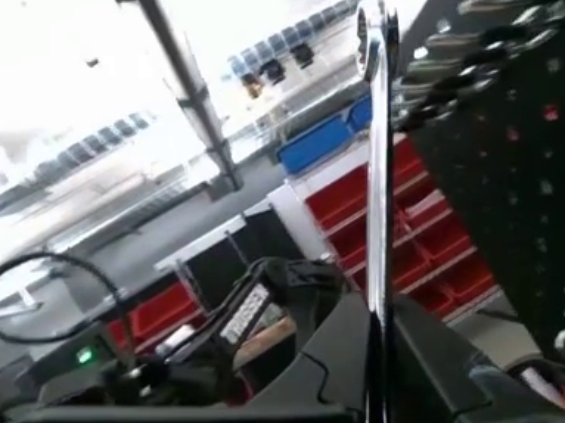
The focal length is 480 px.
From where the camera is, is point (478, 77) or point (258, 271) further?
point (258, 271)

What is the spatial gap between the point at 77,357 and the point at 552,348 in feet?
1.168

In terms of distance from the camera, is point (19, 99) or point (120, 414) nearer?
point (120, 414)

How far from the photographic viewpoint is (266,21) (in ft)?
12.220

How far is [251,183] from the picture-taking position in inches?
184.31

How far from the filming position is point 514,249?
0.749ft

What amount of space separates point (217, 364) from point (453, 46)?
0.406 metres

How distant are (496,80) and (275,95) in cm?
456.1

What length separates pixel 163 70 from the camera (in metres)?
2.424

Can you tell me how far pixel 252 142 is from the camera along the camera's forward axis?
4.645 metres

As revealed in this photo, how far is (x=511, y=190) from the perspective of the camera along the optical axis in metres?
0.205

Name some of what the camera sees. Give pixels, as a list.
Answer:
- slim silver wrench (371, 182)

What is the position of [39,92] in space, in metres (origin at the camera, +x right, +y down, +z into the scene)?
(-1.590, -0.782, 3.310)

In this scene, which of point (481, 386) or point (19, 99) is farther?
point (19, 99)

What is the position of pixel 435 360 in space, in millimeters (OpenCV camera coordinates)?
(23, 22, 69)

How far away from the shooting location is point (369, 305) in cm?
9.4

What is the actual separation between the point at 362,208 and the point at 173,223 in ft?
6.540

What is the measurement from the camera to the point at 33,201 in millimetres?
3874
